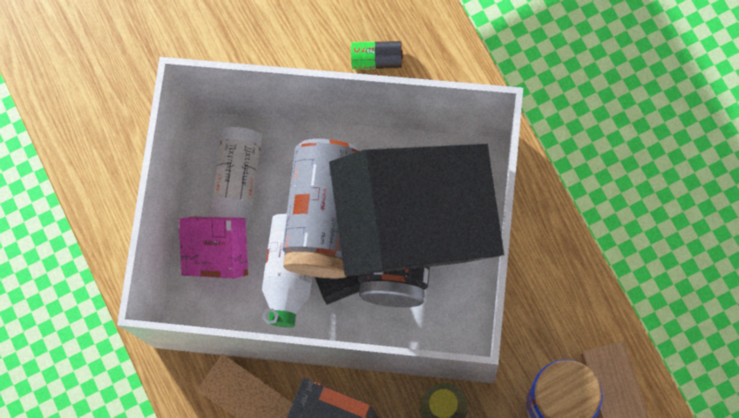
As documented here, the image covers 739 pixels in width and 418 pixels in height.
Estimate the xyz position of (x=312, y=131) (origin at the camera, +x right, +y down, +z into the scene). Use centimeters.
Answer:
(-6.9, -9.3, 160.5)

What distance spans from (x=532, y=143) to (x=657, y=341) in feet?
2.455

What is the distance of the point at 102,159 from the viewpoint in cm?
161.7

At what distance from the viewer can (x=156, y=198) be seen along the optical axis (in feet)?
4.848

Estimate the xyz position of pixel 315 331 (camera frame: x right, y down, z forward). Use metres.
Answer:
(-0.063, 0.143, 1.545)

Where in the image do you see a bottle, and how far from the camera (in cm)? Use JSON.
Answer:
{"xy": [236, 173], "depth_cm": 154.9}

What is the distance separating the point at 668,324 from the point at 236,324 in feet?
3.065

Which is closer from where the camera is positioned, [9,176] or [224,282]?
[224,282]

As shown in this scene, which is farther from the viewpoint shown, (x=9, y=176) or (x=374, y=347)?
(x=9, y=176)

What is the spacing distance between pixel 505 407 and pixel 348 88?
40.5 centimetres

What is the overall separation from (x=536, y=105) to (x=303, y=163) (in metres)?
0.980

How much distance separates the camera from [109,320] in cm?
227.9

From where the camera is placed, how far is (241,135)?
156.0 cm

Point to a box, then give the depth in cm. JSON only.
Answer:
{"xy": [242, 392], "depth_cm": 148.8}

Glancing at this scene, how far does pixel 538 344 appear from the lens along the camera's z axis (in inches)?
60.15

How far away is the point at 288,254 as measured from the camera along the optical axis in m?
1.413

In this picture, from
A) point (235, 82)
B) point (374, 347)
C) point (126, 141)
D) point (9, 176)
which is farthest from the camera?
point (9, 176)

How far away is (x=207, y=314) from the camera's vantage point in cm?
155.8

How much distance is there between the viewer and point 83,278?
230.0 centimetres
